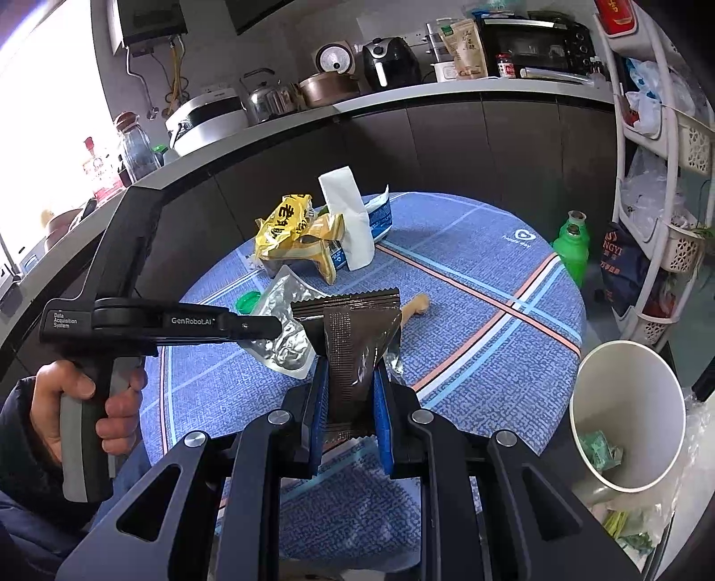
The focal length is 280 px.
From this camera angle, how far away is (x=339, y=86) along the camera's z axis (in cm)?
102.7

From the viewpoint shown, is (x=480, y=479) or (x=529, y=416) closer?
(x=480, y=479)

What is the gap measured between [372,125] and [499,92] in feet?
1.840

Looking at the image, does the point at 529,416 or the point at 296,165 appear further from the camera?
the point at 296,165

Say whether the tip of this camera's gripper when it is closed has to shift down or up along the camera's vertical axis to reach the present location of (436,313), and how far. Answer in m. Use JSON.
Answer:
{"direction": "up", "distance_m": 0.025}

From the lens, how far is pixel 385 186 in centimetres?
117.9

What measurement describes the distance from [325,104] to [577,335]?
134.4 centimetres

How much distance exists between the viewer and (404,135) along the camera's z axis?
0.981 metres

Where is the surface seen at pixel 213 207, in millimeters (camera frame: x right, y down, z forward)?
(-372, -255, 652)

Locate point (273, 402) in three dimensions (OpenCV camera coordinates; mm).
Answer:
(-65, 86, 214)

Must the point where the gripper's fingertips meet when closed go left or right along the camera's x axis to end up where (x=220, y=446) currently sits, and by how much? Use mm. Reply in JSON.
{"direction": "left", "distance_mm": 41}

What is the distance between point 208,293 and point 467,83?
1.073 metres

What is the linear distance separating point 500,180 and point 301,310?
3.674ft

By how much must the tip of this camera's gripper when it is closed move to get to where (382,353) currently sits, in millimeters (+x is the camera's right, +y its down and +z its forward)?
(13, -14, -14)

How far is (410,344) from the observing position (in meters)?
0.223

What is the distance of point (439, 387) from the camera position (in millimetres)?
184

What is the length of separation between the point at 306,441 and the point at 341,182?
0.925ft

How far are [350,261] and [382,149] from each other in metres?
0.967

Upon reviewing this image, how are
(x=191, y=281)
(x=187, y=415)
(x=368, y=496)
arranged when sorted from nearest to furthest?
(x=368, y=496), (x=187, y=415), (x=191, y=281)

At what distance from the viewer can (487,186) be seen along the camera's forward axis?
957 millimetres

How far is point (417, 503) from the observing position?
0.125 m

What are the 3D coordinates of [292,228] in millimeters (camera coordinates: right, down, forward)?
(-65, -81, 295)

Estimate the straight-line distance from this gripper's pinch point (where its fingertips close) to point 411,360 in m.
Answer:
0.095

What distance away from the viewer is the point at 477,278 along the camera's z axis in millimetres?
259

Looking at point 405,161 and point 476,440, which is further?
point 405,161

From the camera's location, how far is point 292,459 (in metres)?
0.065

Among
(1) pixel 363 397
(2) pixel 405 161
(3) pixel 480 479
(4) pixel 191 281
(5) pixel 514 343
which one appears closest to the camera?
(3) pixel 480 479
